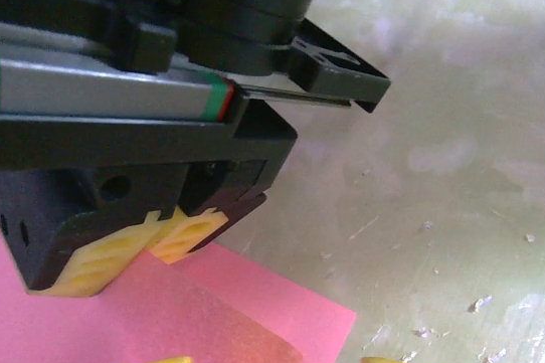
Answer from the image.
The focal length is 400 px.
lateral move to align with the pink paper at <21, 347>: left 0.107 metres
remaining TCP advance to the pink paper at <21, 347>: 0.049 metres
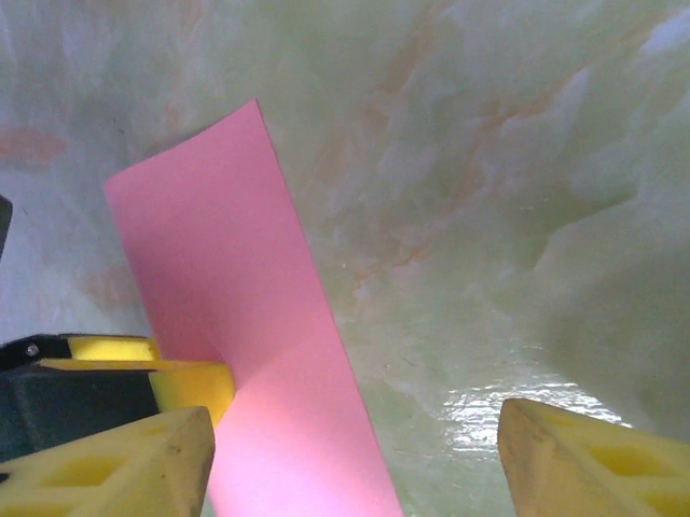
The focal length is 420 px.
lateral move to align with the pink paper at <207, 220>: left 0.063 metres
remaining TCP advance to the pink paper: 0.104 metres
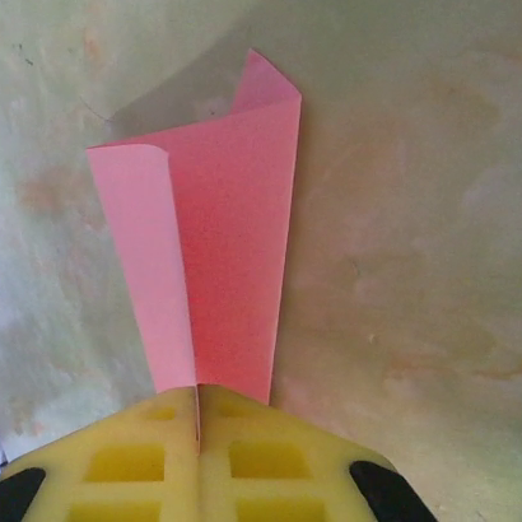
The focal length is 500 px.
remaining TCP advance to the paper at <194, 196>: 0.027 metres
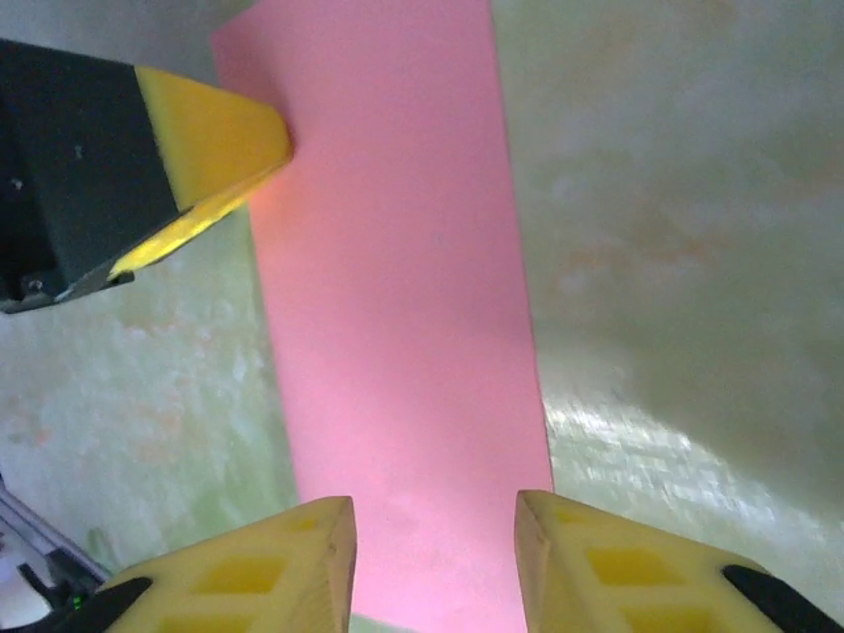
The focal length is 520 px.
remaining TCP advance to the pink paper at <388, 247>: 0.068 metres
